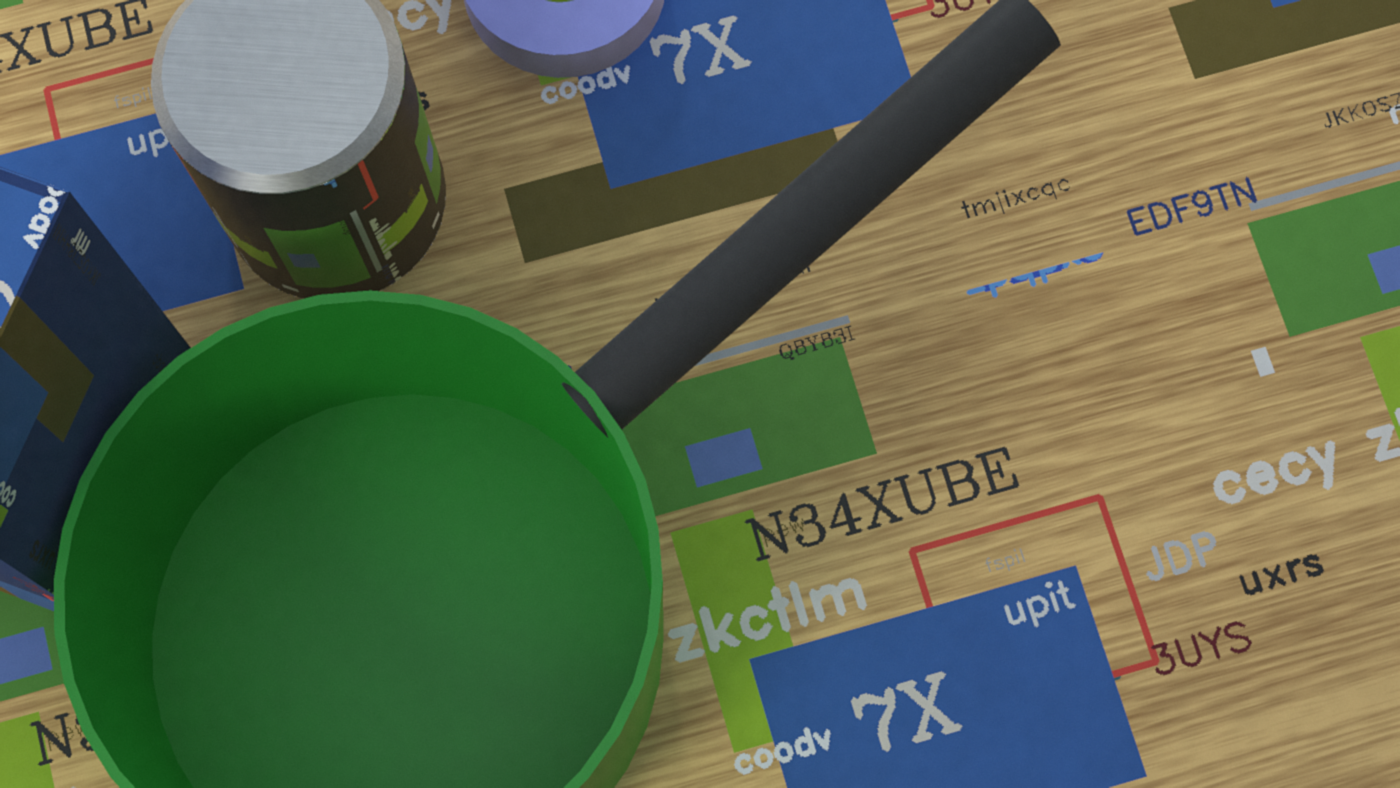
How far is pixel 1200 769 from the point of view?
2.374ft

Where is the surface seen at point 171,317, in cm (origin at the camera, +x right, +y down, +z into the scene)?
(-17.5, -2.5, 76.8)

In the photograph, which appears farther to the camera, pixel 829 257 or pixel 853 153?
pixel 829 257

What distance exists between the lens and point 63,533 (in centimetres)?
65.2

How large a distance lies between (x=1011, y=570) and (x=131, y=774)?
0.28 m

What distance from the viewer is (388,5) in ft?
2.62

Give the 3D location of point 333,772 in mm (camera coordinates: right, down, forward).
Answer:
(-114, 118, 723)

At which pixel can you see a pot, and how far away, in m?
(429, 510), 0.745 m

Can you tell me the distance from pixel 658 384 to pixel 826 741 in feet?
0.45

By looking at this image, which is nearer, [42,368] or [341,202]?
[42,368]

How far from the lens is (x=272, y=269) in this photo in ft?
2.43

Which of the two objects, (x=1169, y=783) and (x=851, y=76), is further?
(x=851, y=76)

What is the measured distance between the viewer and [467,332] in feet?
2.24

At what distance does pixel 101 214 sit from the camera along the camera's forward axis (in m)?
0.78

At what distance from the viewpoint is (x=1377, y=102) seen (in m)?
0.78

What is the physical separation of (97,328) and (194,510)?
0.395 ft

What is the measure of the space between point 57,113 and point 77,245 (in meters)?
0.20

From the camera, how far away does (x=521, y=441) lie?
751 millimetres
